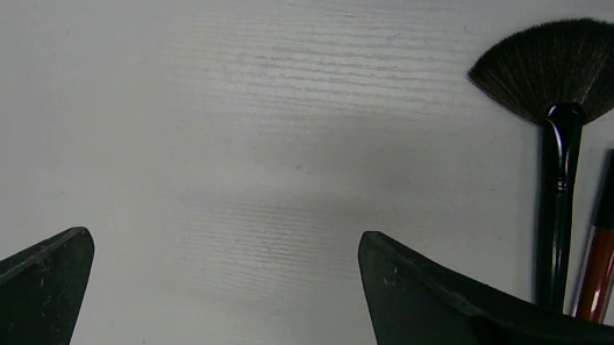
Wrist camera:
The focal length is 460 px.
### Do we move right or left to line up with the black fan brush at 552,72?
right

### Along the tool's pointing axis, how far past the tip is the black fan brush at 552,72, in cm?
9.6 centimetres

